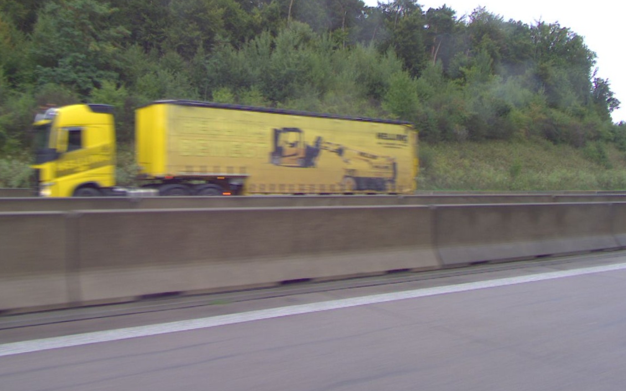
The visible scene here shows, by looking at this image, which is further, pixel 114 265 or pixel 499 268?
pixel 499 268

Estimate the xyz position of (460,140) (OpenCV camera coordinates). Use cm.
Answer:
(1455, -538, 5768)

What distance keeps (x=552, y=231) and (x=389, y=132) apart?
14085 millimetres

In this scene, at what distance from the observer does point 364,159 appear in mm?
24702

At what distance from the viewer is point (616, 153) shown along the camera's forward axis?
3353 inches

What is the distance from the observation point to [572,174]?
63.4 m

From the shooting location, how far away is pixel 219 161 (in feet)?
65.2

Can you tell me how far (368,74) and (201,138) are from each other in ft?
180

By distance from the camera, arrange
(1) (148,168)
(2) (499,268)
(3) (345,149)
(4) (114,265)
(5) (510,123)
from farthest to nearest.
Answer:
(5) (510,123) → (3) (345,149) → (1) (148,168) → (2) (499,268) → (4) (114,265)

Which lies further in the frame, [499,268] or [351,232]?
[499,268]

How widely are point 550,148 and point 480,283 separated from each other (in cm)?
6707

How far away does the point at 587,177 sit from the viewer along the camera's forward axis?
64.8m

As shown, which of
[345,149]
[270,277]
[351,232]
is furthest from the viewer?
[345,149]

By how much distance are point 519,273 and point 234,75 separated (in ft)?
157

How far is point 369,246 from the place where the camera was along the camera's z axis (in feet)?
28.6

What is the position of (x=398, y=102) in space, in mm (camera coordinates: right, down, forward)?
(7543, -8164, 50906)

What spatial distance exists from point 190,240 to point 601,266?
23.4 feet

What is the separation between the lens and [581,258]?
10997 mm

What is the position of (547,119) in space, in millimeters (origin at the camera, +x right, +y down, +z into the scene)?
(29862, -9515, 75531)

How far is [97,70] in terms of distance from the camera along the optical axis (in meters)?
40.8

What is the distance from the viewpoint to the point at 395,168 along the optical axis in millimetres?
25991

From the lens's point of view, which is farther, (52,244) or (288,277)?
(288,277)

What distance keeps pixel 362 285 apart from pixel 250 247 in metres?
1.64
